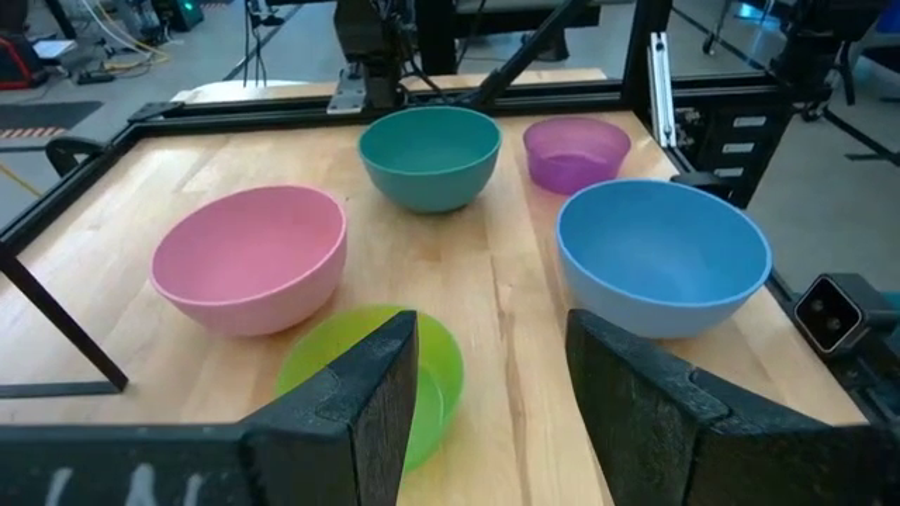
How far does the hand have to reach forward to get level with the teal bowl located at (429, 148)?
44.2cm.
How far must you still advance to be level with the blue bowl located at (664, 252)?
27.2cm.
How far away from the fingertips is the pink bowl located at (251, 255)?
35.5cm.
Does the end effector need a leftward or rightward shift to align with the blue bowl located at (664, 252)?
Right.
Distance the end effector must still advance to draw even with the green bowl located at (339, 332)?
19.3cm.
Right or left: which way to slide the gripper toward the teal bowl located at (429, 148)?
Left.
Which way to the green bowl located at (339, 332) from the tool tip, left or right?
Left.
